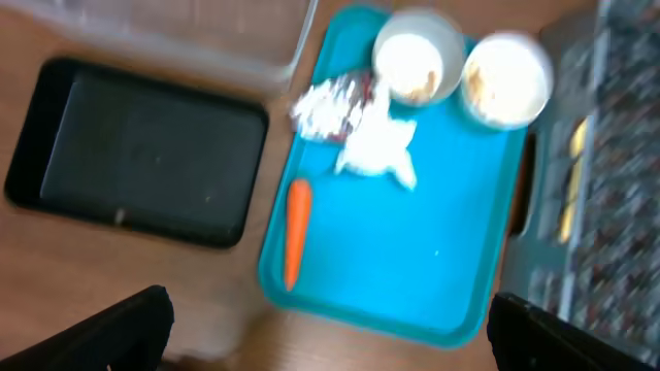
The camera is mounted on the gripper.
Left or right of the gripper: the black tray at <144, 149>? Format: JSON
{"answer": "left"}
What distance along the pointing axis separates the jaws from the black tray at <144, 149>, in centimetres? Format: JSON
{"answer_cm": 32.8}
